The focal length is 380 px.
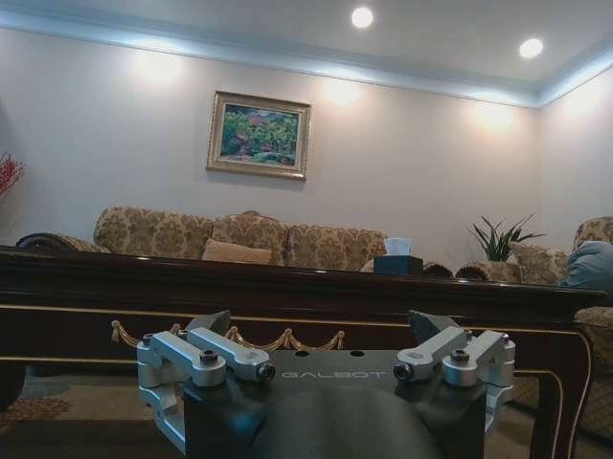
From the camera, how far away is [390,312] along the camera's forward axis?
78.7 centimetres

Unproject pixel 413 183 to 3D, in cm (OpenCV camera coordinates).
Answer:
(95.5, -44.7, 325.8)

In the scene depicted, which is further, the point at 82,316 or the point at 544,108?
the point at 544,108

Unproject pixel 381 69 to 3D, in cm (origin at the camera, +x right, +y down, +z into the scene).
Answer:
(70.4, -148.4, 335.1)

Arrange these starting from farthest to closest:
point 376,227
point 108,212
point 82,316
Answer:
point 376,227 > point 108,212 > point 82,316

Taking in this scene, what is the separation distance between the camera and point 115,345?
695 millimetres

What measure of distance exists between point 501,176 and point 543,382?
2.982 meters

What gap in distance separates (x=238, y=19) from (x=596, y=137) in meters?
2.988

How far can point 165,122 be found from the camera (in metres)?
2.962

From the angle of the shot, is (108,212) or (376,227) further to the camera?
(376,227)

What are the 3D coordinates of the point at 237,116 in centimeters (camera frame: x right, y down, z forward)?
(-53.5, -96.5, 305.4)

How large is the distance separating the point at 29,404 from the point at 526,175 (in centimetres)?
391.7

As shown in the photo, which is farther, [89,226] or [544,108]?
[544,108]

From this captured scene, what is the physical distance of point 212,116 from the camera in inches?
118.94

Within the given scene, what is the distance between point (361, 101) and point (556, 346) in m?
2.816

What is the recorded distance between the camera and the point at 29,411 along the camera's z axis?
1.289 m

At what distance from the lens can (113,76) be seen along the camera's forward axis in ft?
9.652

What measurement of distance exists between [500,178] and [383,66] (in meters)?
1.472

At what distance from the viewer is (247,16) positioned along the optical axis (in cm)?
291.5

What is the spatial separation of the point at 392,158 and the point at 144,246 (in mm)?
2114

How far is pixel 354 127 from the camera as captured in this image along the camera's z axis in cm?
324.1

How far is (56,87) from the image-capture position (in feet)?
9.360

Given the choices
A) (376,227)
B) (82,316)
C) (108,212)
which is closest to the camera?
(82,316)
